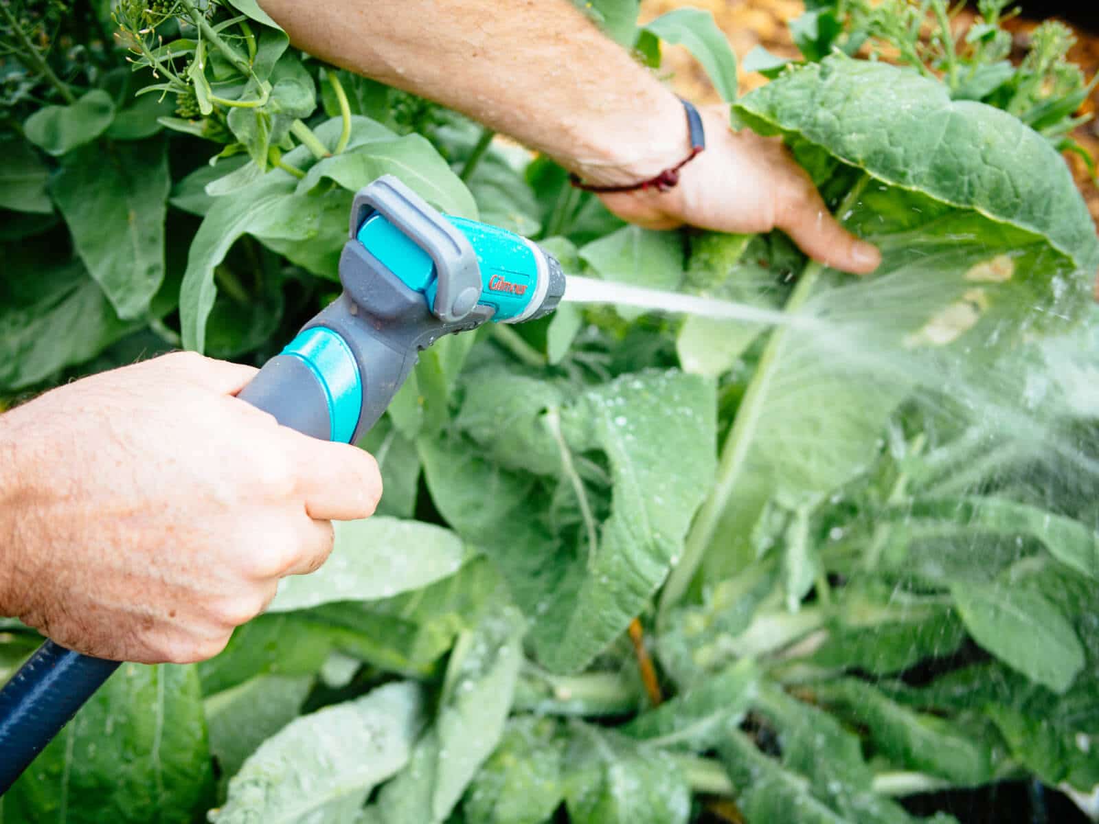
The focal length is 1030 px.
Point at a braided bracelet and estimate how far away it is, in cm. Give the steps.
Position in the image: (667, 173)
Edges: (584, 190), (705, 134)
Span in pixels = √((705 − 584)² + (190 − 134)²) = 133 px
Physical span ≈ 6.8 cm
Distance = focal length × physical span / span in pixels = 1030 × 6.8 / 133 = 52.7 cm
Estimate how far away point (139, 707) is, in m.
0.533
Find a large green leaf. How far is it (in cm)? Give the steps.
Position in the image: (637, 497)
Edges: (531, 637), (652, 371)
Span in pixels = √((652 − 531)² + (637 − 371)²) = 292 px
Physical span ≈ 16.1 cm
Distance = focal length × physical span / span in pixels = 1030 × 16.1 / 292 = 56.8 cm
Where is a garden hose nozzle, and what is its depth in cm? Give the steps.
Position in the image: (399, 309)
Edges: (267, 410), (505, 230)
Span in pixels = √((505 − 267)² + (410 − 230)²) = 298 px
Physical span ≈ 11.2 cm
Distance = focal length × physical span / span in pixels = 1030 × 11.2 / 298 = 38.7 cm
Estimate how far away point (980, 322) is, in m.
0.582
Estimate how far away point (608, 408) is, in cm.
56.2
